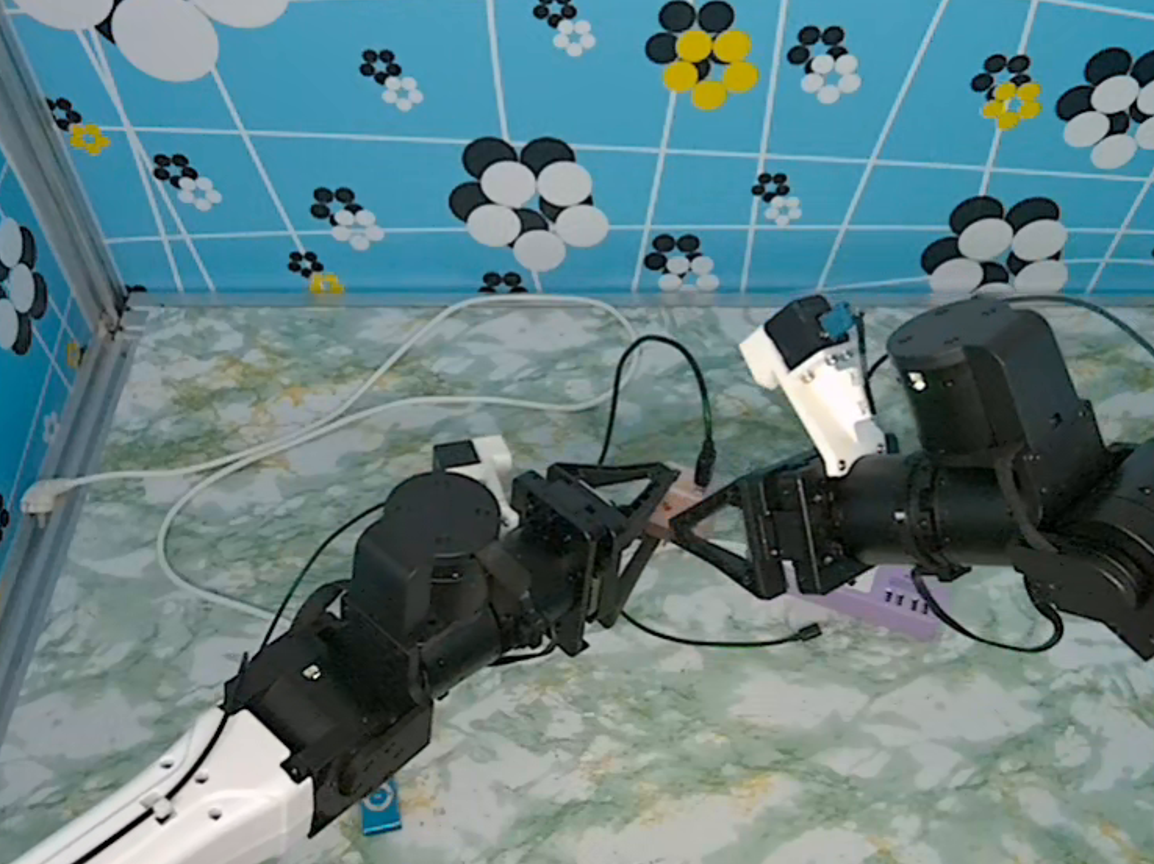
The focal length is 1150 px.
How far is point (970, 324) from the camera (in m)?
0.515
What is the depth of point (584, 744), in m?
0.921
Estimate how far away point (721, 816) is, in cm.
88.4
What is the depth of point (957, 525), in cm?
54.2
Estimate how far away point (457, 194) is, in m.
1.174
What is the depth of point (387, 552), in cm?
53.6
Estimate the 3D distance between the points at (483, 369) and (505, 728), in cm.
38.7
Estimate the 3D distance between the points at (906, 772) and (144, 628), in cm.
64.4
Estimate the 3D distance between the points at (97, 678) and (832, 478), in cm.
67.5
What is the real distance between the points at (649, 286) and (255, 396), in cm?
43.2
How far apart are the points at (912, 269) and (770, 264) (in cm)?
15.6
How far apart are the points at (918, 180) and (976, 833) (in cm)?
62.4
